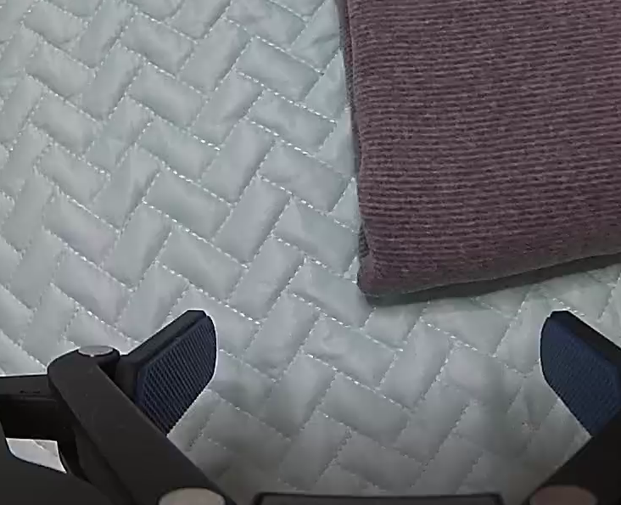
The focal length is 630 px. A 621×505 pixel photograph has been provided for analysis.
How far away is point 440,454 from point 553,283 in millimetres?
75

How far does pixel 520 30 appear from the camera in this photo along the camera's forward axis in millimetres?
198

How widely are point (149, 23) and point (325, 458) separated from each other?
0.574 ft

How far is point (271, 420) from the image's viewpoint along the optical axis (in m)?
0.222

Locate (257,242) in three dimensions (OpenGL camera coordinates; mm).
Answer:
(-19, 3, -224)

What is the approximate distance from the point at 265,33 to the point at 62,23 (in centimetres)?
8.4

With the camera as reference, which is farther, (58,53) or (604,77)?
(58,53)

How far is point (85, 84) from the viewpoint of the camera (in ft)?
0.745

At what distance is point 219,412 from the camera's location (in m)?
0.223

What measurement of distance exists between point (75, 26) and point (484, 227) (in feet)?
0.568

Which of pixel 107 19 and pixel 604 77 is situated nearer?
pixel 604 77

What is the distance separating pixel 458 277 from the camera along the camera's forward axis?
20.5cm

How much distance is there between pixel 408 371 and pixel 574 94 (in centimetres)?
11.2

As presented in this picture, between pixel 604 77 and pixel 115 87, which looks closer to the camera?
pixel 604 77

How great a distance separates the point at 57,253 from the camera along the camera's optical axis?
0.225m

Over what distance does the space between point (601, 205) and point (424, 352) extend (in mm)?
80

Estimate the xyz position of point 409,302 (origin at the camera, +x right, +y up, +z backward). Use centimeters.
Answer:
(3.5, -1.8, -22.2)

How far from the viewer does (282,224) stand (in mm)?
224

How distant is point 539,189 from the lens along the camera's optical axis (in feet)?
0.639

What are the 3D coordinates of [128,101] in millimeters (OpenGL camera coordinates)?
(-69, 55, -226)

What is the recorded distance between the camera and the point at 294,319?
22.3 cm
